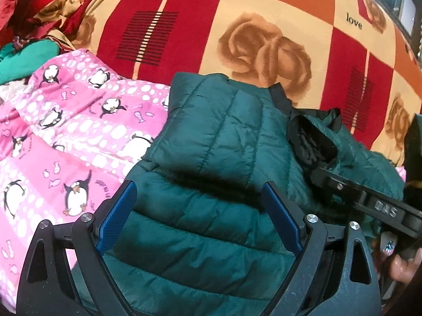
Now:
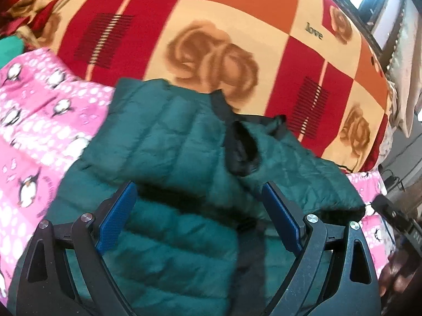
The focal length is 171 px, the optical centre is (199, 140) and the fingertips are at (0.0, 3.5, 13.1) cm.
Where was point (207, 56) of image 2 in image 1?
[261, 50]
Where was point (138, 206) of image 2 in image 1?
[217, 208]
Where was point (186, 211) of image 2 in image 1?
[263, 210]
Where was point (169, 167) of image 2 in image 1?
[250, 164]
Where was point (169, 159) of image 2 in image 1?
[249, 155]
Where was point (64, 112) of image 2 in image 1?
[114, 111]
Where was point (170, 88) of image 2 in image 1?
[230, 82]
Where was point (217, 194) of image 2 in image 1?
[295, 191]
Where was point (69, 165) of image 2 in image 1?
[130, 167]
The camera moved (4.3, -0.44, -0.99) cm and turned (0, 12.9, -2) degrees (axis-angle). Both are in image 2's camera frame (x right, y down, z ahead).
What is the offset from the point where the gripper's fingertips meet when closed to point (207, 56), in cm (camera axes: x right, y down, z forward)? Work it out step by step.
In image 1: (261, 50)
Lens distortion: too large to triangulate
Estimated depth ≈ 30.8 cm
Right of the camera ≈ 1.6 cm
Down from the camera ≈ -16.5 cm
Offset = (right, down, depth) - fingertips = (1.6, -16.5, 30.8) - (0.0, 3.5, 13.1) = (1.6, -20.0, 17.7) cm
Is that point where the fingertips would close? no
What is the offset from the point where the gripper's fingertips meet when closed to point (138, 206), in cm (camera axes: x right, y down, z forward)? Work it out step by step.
In image 1: (217, 208)
Lens distortion: too large to triangulate
Estimated depth ≈ 15.2 cm
Right of the camera ≈ -6.0 cm
Down from the camera ≈ 6.5 cm
Offset = (right, down, depth) - fingertips = (-6.0, 6.5, 15.2) - (0.0, 3.5, 13.1) = (-6.0, 3.0, 2.1) cm
Is that point where the fingertips would close? no
